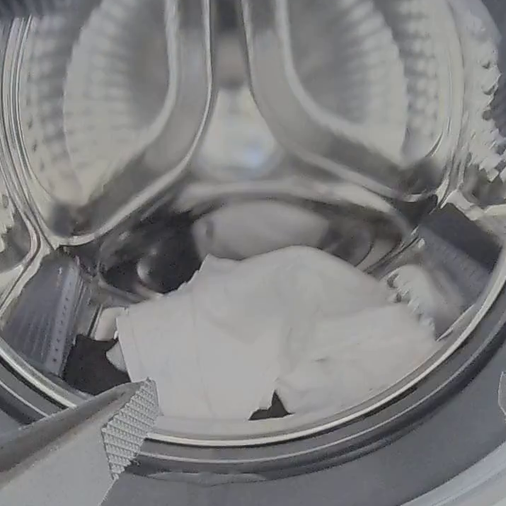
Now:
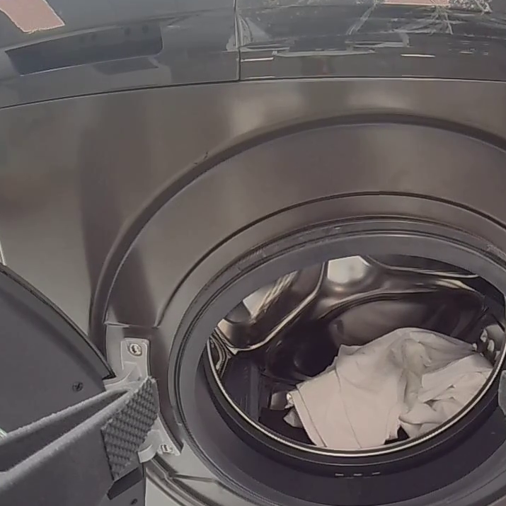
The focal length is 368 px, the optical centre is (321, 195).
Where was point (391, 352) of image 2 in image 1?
[276, 280]
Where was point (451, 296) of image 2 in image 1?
[364, 219]
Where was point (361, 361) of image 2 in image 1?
[233, 286]
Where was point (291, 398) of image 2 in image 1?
[120, 325]
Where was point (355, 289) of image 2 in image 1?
[242, 176]
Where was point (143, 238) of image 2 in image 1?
out of view
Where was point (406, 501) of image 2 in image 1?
out of view
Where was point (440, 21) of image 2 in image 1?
out of view
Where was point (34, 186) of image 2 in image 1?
out of view
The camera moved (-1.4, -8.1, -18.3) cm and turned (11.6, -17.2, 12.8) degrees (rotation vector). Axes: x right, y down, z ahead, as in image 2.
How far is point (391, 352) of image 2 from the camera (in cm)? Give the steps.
In image 1: (276, 280)
Lens distortion: too large to triangulate
Depth by eye: about 54.0 cm
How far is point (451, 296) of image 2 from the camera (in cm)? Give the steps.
In image 1: (364, 219)
Lens distortion: too large to triangulate
Depth by eye: about 58.5 cm
